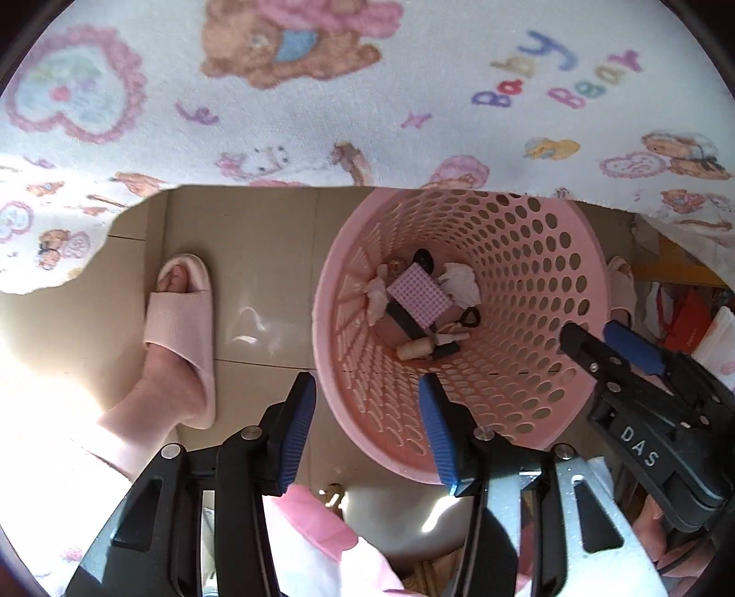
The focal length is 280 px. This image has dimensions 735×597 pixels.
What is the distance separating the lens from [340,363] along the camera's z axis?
0.189m

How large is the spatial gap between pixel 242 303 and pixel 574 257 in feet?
1.336

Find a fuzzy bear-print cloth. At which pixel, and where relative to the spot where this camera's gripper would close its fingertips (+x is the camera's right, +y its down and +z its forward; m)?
(367, 115), offset (0.001, -0.076, -0.080)

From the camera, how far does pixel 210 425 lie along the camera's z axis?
15.12 inches

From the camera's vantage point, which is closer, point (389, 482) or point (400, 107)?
point (400, 107)

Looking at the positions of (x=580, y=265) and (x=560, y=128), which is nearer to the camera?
(x=560, y=128)

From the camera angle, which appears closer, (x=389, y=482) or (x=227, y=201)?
(x=227, y=201)

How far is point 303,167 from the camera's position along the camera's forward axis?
0.069 m

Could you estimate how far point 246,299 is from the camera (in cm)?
37.9

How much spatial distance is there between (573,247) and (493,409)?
17.5 cm

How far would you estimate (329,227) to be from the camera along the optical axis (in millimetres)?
372

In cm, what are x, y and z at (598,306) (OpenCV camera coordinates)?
(20.1, 0.0, 18.3)

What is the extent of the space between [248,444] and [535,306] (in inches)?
11.87

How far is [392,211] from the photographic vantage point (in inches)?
7.74

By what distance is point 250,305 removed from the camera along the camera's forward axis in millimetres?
381

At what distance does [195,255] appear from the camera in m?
0.357

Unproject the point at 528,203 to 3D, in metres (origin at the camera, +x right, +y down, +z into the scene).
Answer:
(0.135, -0.086, 0.196)
